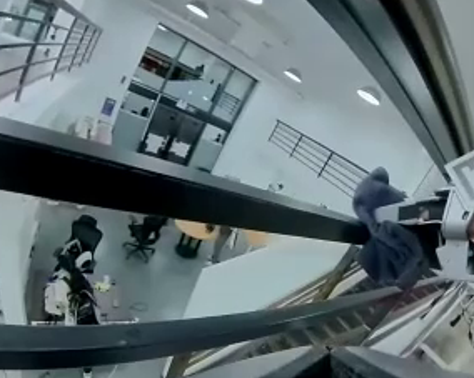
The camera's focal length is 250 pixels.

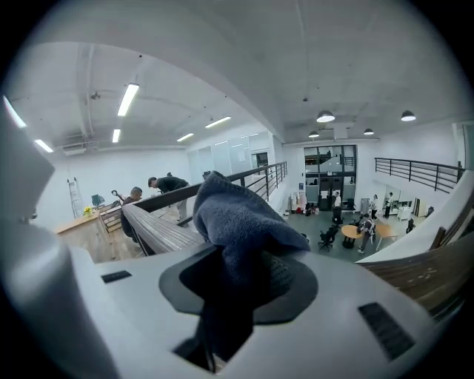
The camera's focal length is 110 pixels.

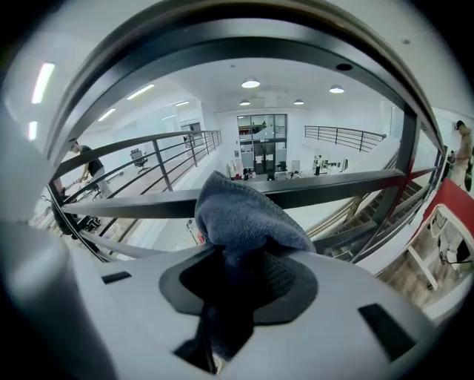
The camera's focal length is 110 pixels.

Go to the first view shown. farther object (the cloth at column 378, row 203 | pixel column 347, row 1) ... cloth at column 378, row 203
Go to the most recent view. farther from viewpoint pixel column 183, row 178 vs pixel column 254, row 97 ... pixel column 254, row 97
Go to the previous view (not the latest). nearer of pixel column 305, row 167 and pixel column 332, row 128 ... pixel column 332, row 128
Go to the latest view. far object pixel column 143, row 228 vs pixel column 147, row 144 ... pixel column 147, row 144
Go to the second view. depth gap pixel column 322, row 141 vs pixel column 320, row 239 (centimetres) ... 143
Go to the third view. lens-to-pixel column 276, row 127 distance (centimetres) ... 776
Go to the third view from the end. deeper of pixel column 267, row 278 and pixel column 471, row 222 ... pixel column 267, row 278
